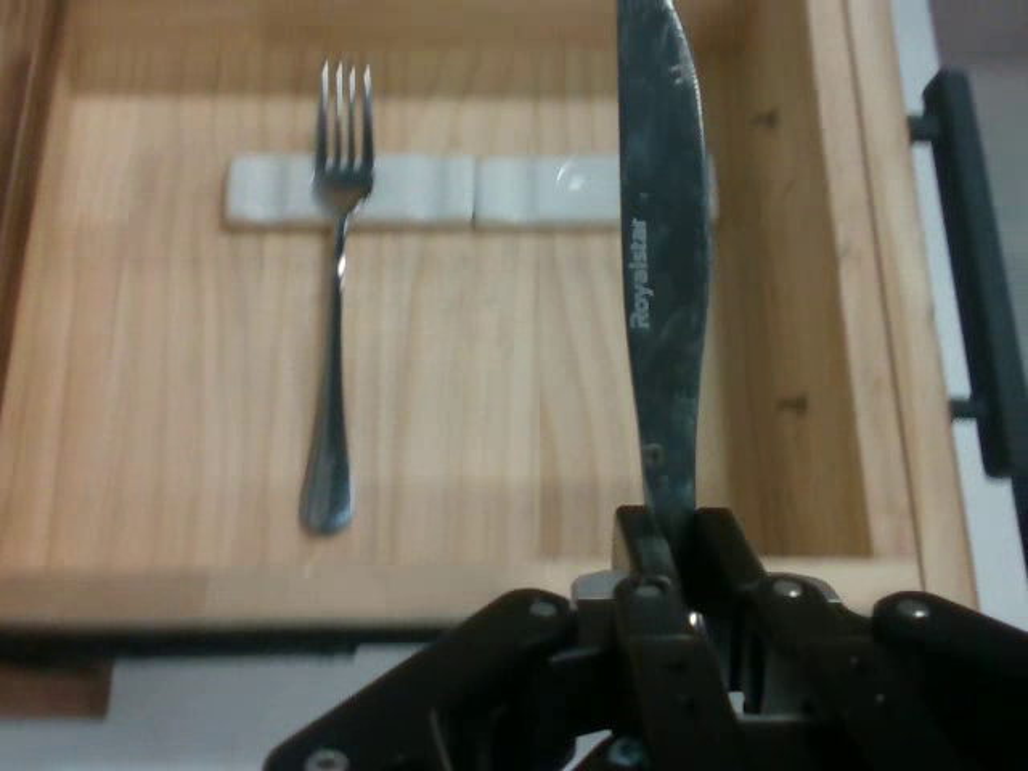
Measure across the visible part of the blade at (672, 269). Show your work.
Actual size ≈ 1.5 cm
Edges: (624, 271), (709, 269)
Size in the image = sqrt((709 - 624)^2 + (271 - 269)^2) = 85 px
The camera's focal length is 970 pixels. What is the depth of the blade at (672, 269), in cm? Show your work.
Depth = focal length * actual size / size in the image = 970 * 1.5 / 85 = 17.1 cm
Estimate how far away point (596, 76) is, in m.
0.485
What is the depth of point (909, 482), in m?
0.324
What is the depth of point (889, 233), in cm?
35.7
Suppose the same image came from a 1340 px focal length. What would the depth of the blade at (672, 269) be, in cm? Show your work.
Depth = focal length * actual size / size in the image = 1340 * 1.5 / 85 = 23.6 cm
